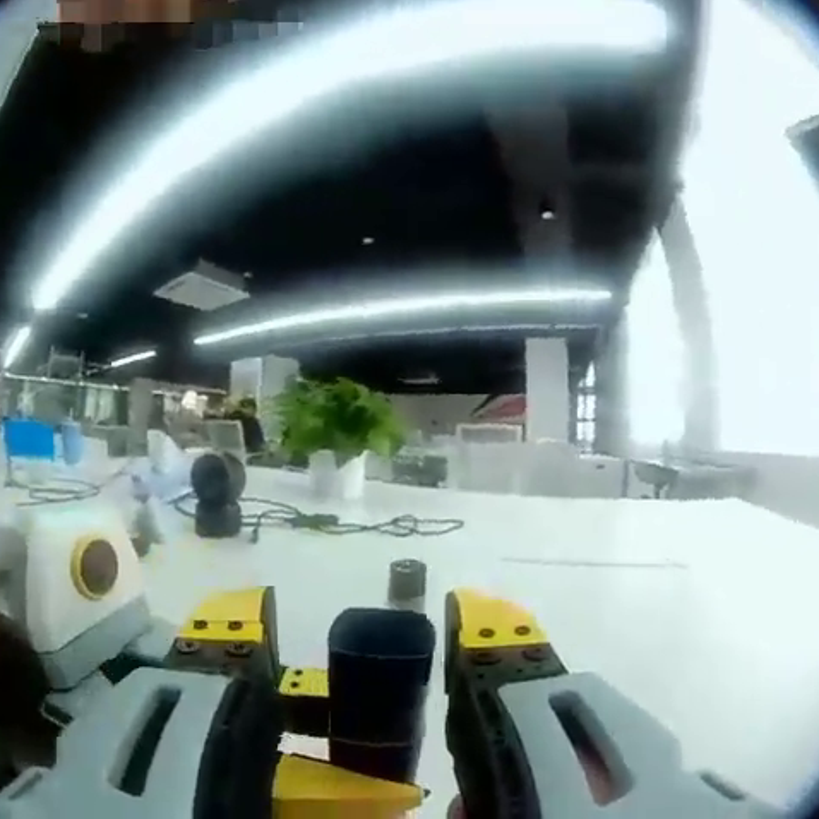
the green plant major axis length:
304 mm
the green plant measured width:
210 mm
